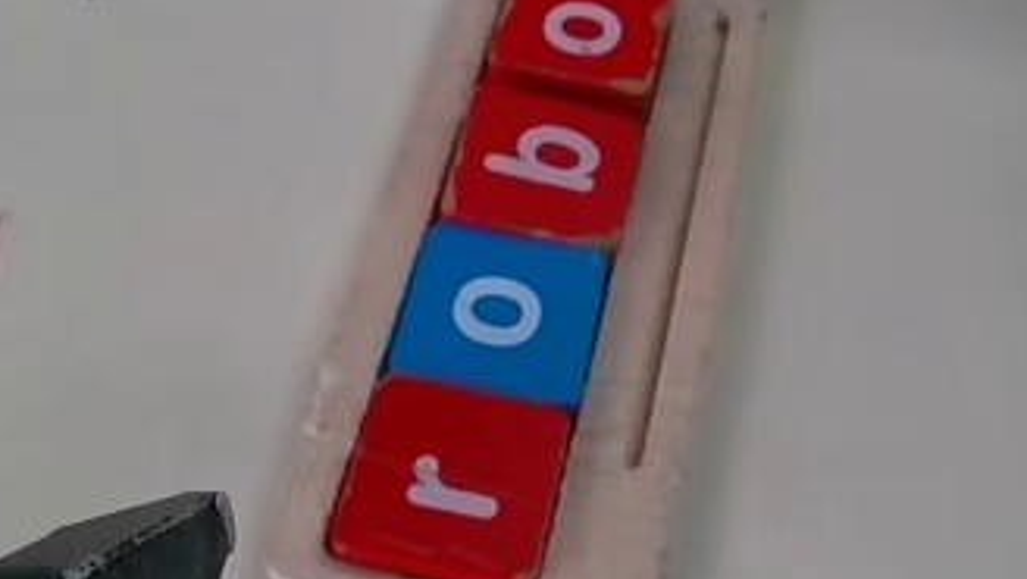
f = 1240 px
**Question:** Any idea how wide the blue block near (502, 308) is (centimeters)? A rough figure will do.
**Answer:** around 3 centimeters

